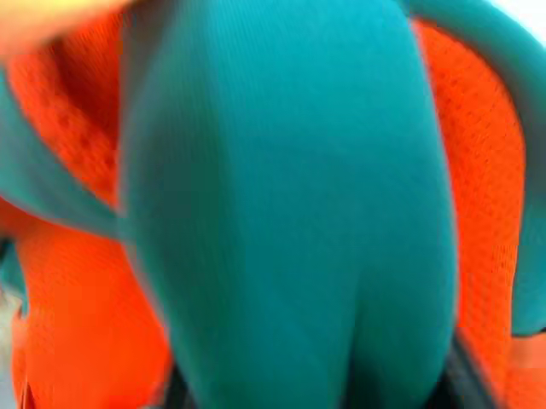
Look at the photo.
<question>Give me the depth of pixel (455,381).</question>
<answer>5.4 cm</answer>
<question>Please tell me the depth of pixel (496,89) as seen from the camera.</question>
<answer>7.4 cm</answer>
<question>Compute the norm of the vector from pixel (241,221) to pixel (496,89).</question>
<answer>6.4 cm</answer>
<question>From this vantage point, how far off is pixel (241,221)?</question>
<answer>5.8 cm</answer>
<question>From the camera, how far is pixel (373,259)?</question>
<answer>5.7 cm</answer>
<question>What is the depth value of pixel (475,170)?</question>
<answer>7.4 cm</answer>
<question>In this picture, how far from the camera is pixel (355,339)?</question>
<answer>5.8 cm</answer>
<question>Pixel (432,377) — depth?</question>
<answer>5.6 cm</answer>
